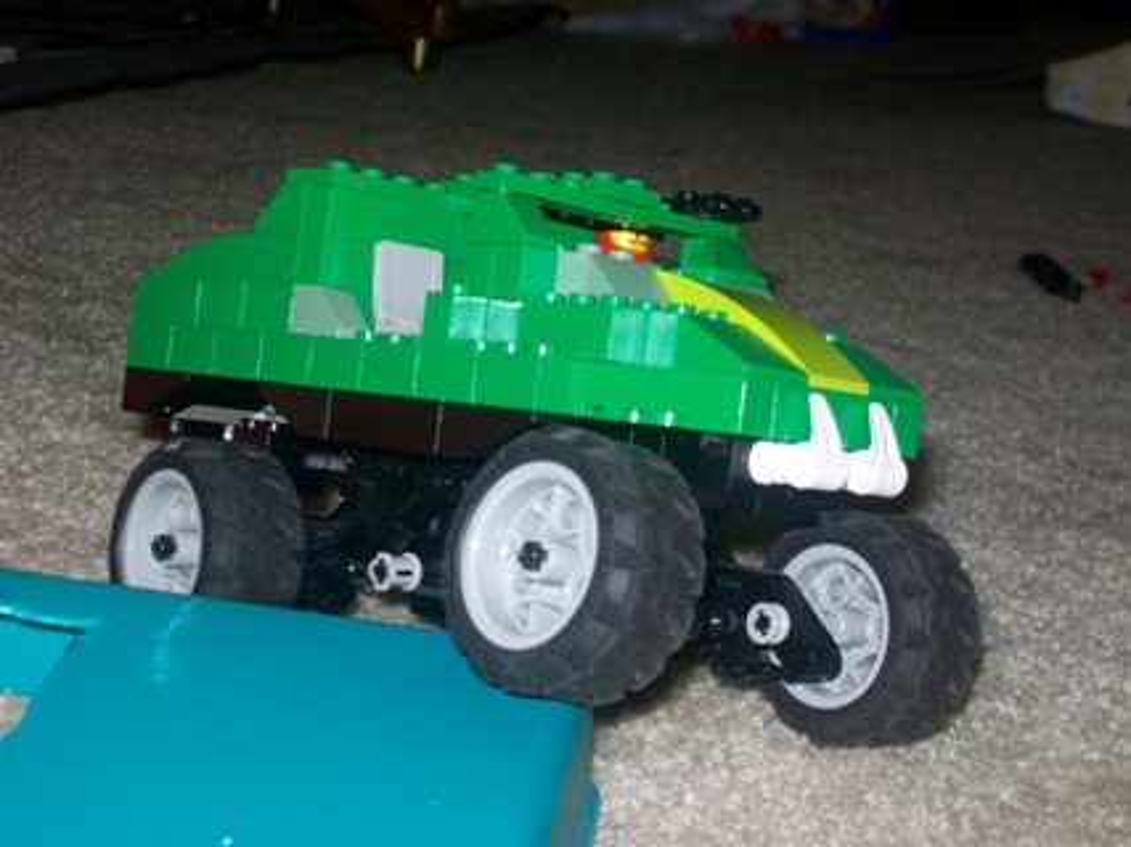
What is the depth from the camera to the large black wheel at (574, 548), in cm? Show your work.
Edges: (572, 426), (572, 703)
Physical span parallel to the image plane ≈ 4.5 cm
Span in pixels = 703 - 426 = 277 px
Focal length ≈ 2280 px
Depth = focal length · physical span / span in pixels = 2280 · 4.5 / 277 = 37.0 cm
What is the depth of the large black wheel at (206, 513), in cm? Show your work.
Edges: (112, 523), (304, 523)
Physical span parallel to the image plane ≈ 3.7 cm
Span in pixels = 304 - 112 = 192 px
Depth = focal length · physical span / span in pixels = 2280 · 3.7 / 192 = 43.9 cm
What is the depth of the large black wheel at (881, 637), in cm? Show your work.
Edges: (870, 513), (870, 747)
Physical span parallel to the image plane ≈ 4.4 cm
Span in pixels = 747 - 513 = 234 px
Depth = focal length · physical span / span in pixels = 2280 · 4.4 / 234 = 42.9 cm
